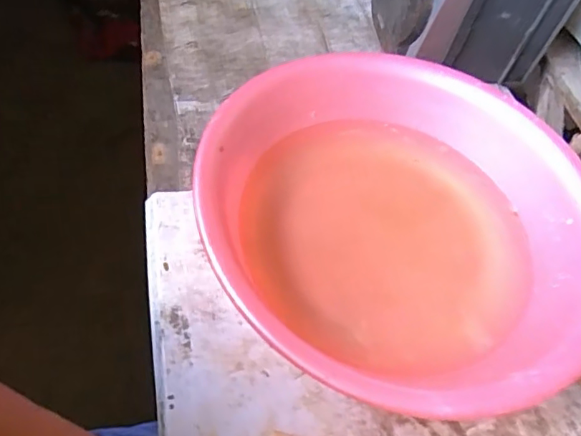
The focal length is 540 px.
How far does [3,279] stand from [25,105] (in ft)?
1.733

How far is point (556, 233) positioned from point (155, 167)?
0.463m

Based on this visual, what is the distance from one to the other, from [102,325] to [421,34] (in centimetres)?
92.7

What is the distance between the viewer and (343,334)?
574mm

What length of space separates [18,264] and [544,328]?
3.511 feet

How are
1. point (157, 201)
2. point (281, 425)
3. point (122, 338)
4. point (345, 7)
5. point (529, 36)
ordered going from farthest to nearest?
point (122, 338) → point (345, 7) → point (529, 36) → point (157, 201) → point (281, 425)

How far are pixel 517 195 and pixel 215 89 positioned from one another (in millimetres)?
415

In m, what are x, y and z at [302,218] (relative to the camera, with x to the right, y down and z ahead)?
(0.013, -0.001, 0.632)

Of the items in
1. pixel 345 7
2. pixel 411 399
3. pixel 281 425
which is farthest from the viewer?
pixel 345 7

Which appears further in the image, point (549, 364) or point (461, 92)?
point (461, 92)

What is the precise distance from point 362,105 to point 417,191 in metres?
0.128

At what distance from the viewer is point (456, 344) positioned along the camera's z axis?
1.888 ft

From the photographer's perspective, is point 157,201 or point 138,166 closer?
point 157,201

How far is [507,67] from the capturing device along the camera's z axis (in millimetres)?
819

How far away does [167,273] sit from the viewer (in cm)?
59.0

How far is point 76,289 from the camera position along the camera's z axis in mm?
1222

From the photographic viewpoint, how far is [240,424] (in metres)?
0.517

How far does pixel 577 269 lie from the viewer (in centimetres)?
56.4

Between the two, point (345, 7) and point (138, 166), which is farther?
point (138, 166)

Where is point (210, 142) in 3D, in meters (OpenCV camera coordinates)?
(-0.084, -0.080, 0.555)

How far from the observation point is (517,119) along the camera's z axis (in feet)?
2.115

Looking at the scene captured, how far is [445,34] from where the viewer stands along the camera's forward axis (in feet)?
2.465

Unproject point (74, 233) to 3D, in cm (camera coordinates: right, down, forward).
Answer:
(-51.3, 3.7, 123.9)
